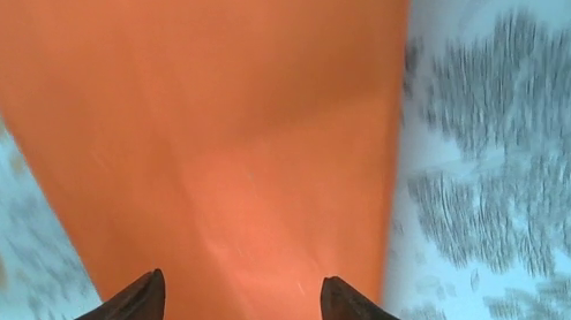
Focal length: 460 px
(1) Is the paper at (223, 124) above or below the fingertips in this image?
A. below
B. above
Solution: B
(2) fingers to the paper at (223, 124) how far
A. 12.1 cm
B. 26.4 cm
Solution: A
